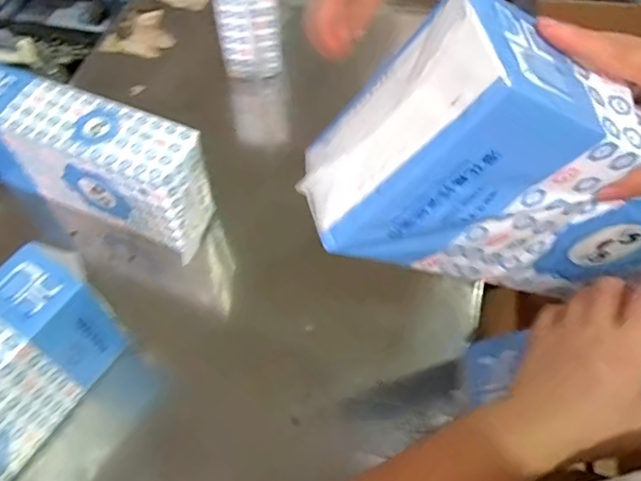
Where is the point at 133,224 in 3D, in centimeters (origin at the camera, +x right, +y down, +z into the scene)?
(-25.7, -2.2, 72.2)

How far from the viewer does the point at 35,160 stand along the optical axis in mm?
666

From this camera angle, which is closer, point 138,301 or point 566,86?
point 566,86

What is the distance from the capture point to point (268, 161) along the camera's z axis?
101.5 cm

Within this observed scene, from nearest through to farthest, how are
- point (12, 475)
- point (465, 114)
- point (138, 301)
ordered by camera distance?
point (465, 114), point (12, 475), point (138, 301)

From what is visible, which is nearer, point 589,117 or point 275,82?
point 589,117

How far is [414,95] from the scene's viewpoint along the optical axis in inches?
11.72

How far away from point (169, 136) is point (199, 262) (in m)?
0.227

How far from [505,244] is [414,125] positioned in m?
0.136

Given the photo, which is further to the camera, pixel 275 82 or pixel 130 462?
pixel 275 82

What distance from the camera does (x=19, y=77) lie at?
680 millimetres

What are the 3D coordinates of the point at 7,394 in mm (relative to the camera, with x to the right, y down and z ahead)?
(-305, 150, 502)

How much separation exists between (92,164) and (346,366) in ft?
1.265

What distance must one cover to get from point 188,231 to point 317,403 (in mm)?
273

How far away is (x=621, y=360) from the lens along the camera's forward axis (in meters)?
0.352

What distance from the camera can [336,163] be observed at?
353 millimetres

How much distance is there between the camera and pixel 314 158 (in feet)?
1.227

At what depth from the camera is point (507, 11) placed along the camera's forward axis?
301 millimetres

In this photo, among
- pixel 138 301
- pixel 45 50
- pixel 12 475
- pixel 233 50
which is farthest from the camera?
pixel 45 50

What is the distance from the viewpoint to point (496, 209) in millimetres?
339

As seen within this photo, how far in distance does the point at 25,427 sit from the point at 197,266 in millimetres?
317

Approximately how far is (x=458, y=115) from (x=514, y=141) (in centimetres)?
3.4

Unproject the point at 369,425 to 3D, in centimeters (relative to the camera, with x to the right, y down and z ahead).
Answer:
(5.3, 20.3, 59.2)
